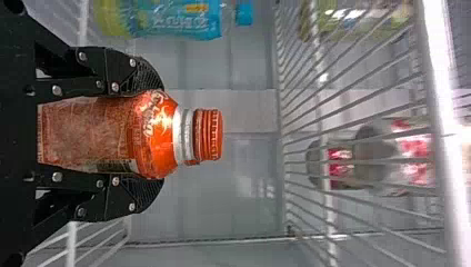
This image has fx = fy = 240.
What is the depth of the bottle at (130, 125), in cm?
14.5
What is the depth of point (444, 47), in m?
0.132
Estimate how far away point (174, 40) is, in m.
0.490
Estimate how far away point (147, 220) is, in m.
0.436
